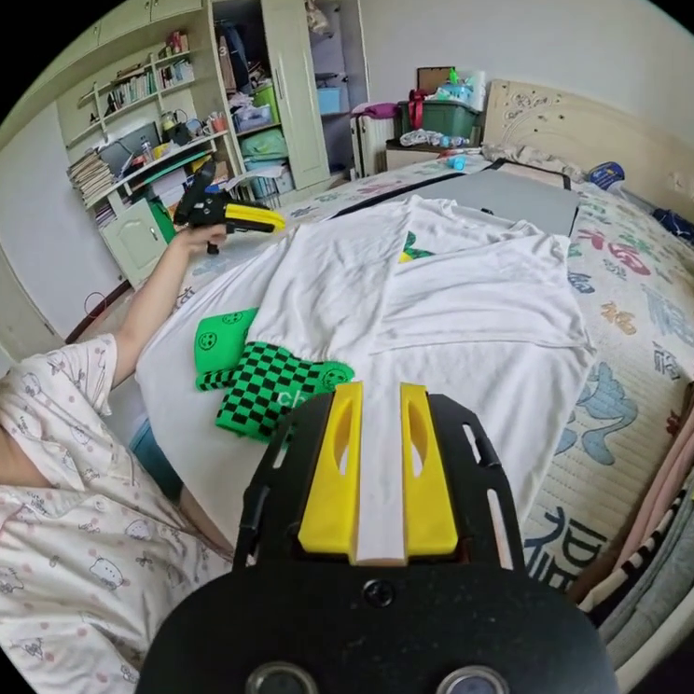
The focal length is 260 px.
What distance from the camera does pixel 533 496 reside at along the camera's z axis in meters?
0.17

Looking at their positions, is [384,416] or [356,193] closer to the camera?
[384,416]

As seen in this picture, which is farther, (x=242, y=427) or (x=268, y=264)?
(x=268, y=264)

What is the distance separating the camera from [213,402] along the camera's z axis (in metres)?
0.30

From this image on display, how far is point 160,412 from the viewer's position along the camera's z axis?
1.022 ft

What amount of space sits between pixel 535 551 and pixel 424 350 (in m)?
0.24

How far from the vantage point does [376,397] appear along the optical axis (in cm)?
26.4

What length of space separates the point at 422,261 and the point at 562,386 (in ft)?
0.92

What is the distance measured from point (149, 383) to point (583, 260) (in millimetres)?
856

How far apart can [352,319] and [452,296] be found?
13.9 cm

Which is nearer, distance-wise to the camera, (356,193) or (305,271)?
(305,271)

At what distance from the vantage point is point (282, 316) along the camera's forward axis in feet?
1.13

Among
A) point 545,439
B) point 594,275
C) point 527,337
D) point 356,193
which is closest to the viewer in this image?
point 545,439

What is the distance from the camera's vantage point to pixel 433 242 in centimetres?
48.3

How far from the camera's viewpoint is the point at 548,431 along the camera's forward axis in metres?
0.21

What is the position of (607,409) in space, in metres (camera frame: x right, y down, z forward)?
(0.306, 0.060, 0.207)

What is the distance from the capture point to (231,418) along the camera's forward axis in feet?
0.84

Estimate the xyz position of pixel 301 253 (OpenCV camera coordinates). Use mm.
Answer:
(-93, -190, 526)

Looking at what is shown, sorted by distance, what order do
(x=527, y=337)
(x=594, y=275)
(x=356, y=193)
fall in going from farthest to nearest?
(x=356, y=193) > (x=594, y=275) > (x=527, y=337)

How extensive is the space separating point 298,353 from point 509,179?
50.88 inches

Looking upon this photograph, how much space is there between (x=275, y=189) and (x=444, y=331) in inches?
113.93

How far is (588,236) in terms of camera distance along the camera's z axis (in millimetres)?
501

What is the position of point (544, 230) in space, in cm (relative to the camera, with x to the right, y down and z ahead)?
(47.1, -31.3, 51.5)
